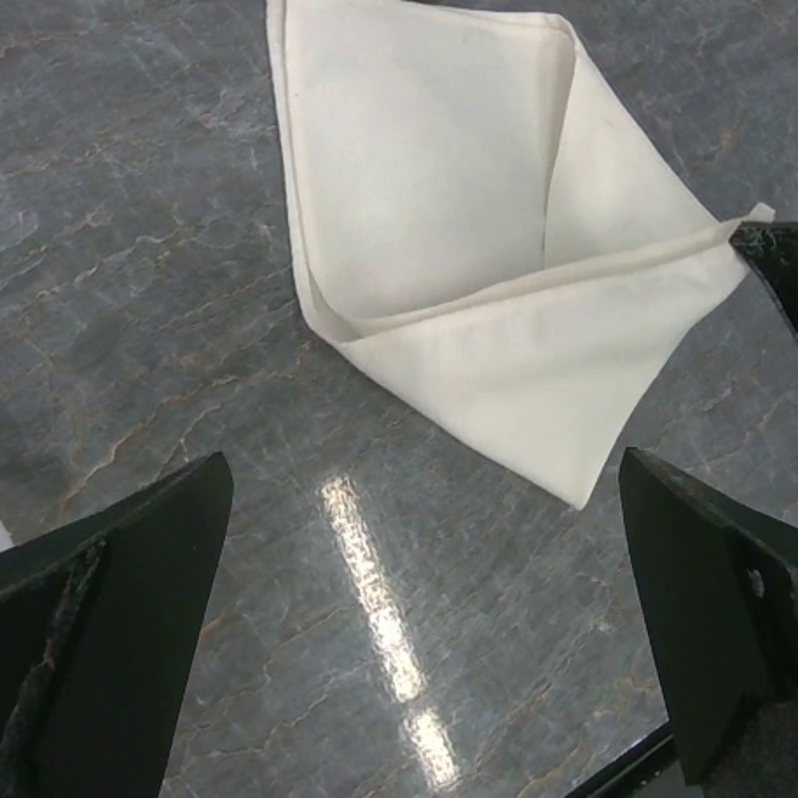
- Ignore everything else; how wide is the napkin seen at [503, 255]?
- Approx. 28.5 centimetres.
